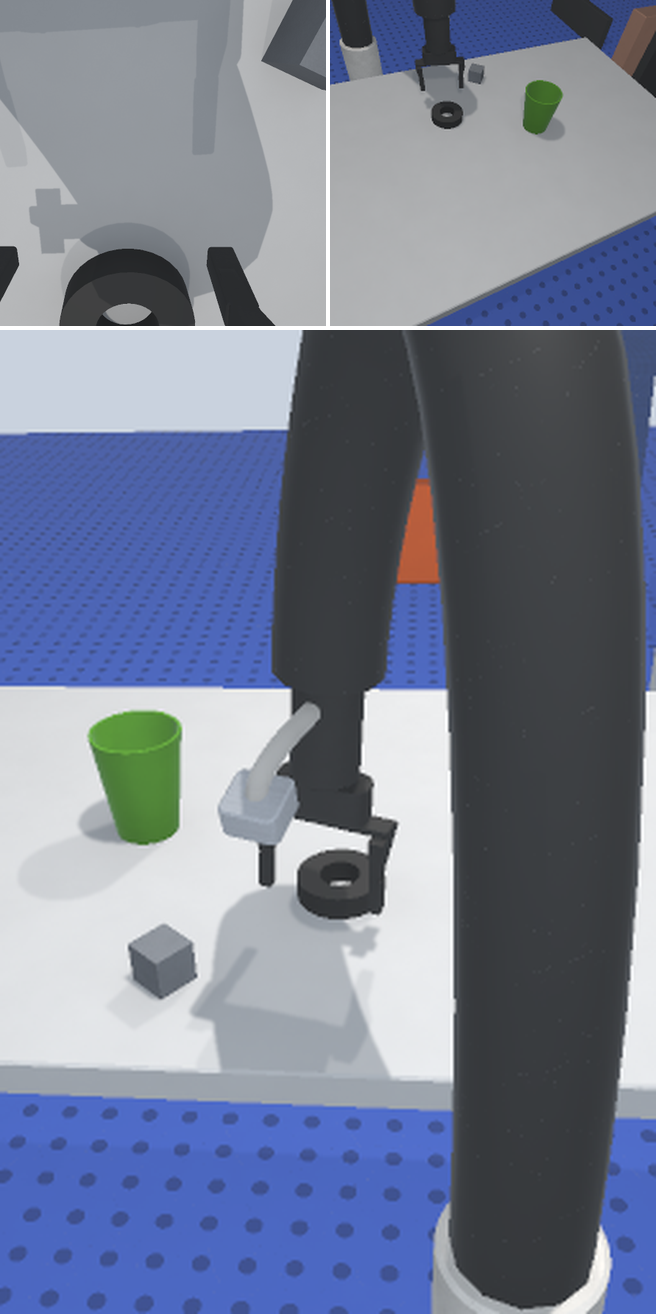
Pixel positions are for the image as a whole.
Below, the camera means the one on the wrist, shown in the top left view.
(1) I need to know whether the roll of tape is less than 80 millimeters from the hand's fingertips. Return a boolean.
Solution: true
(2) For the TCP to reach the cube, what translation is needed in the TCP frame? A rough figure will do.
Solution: 74 millimeters right, 82 millimeters up, 11 millimeters forward
